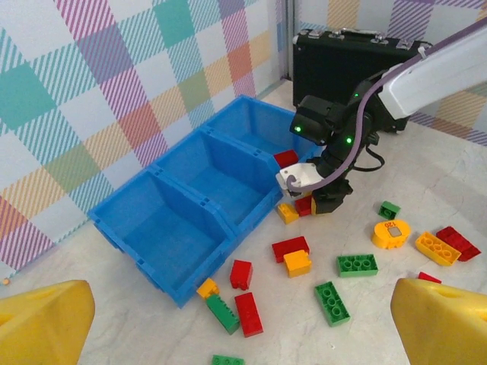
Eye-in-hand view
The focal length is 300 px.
open gripper how much for the red lego located at (x=240, y=275) (millimeters)? Roughly is fine. Say it as you would aloud.

thirty-five millimetres

Depth comparison between the black hard case located at (x=332, y=61) and the green brick located at (x=335, y=312): which is farther?

the black hard case

Ignore everything else; how wide is the blue tray located at (x=181, y=214) (millimeters)? Roughly is fine. Say it as you would aloud.

two hundred forty-eight millimetres

what is distance of the red lego located at (x=240, y=275) to the camera
(Unit: millimeters) Roughly is fine. Say it as you would aloud.

five hundred nineteen millimetres

